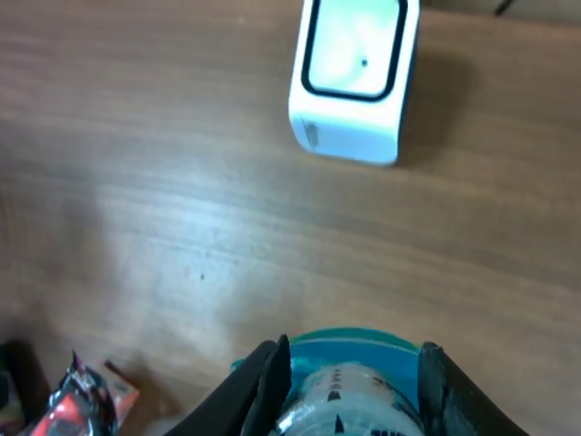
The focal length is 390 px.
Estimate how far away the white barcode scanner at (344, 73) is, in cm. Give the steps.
Real size ≈ 8.9 cm
Opposite edges: (295, 66), (408, 84)
Apparent size = √((408 - 295)² + (84 - 66)²) = 114 px
Distance from the camera = focal length × real size / apparent size = 390 × 8.9 / 114 = 30.4 cm
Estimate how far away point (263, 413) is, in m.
0.074
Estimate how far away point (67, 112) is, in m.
0.420
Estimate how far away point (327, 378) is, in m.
0.089
